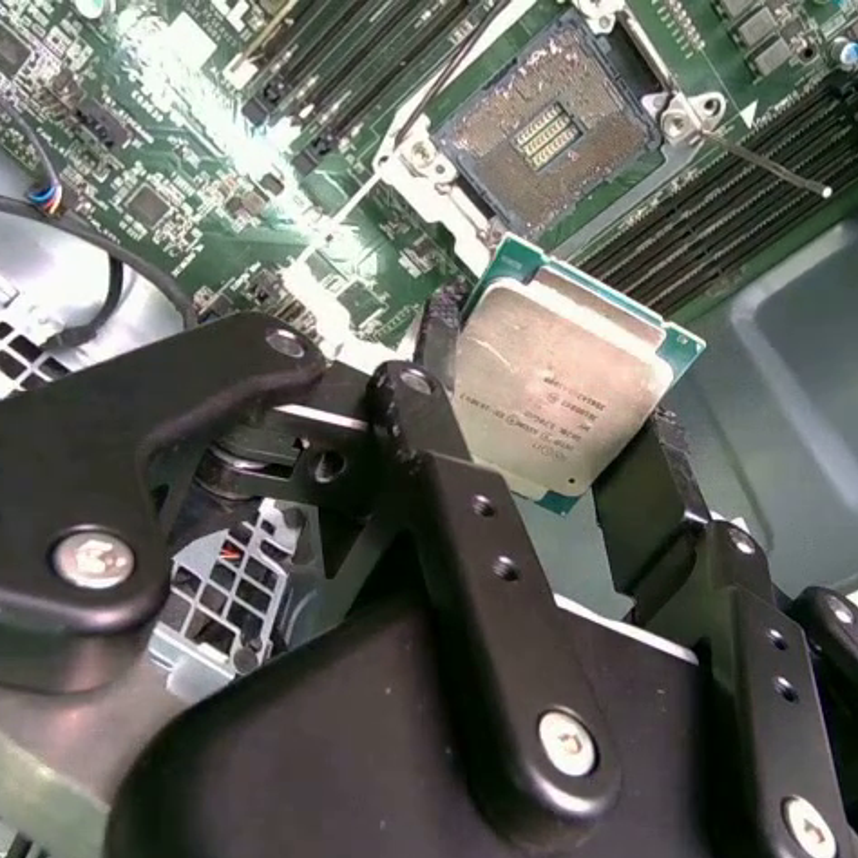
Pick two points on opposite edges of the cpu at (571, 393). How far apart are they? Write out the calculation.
Physical span ≈ 4.2 cm
Edges: (460, 332), (637, 430)
Span in the image = sqrt((637 - 460)^2 + (430 - 332)^2) = 202 px
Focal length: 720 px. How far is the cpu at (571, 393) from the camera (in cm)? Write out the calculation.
Distance from the camera = focal length * physical span / span in the image = 720 * 4.2 / 202 = 15.0 cm
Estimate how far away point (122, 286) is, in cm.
27.3
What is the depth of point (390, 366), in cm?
11.6
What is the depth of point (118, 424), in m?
0.076
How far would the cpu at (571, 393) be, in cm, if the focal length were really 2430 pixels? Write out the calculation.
Distance from the camera = focal length * physical span / span in the image = 2430 * 4.2 / 202 = 50.5 cm
